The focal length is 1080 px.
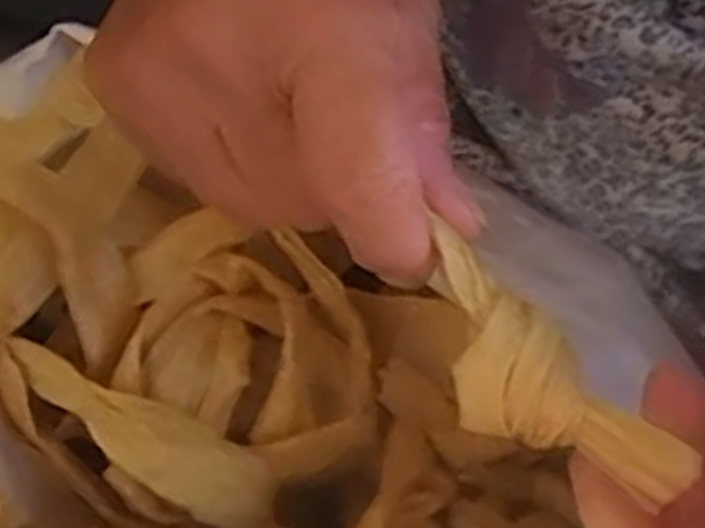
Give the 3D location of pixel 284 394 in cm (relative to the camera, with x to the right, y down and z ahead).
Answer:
(-2.6, 4.8, 40.6)

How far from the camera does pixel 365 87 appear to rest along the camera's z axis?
21.8 cm

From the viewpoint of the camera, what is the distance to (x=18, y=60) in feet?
1.31

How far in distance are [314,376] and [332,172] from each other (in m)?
0.19

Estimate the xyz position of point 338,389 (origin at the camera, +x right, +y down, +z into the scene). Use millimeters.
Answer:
(-6, 46, 408)

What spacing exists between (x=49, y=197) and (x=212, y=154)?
177mm

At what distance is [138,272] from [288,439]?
0.08 m

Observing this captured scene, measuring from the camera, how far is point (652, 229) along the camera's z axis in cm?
36.1

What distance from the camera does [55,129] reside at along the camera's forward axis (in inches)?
12.51

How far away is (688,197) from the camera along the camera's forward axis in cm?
33.9

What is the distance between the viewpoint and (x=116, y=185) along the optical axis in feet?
1.38

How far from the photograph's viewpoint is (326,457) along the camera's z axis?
406mm

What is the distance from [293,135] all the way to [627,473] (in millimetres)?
95

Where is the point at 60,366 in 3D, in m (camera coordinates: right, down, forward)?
(-0.106, 0.038, 0.389)

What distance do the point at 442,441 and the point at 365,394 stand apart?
34 millimetres

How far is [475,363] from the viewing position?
9.34 inches

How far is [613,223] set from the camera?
0.37 meters
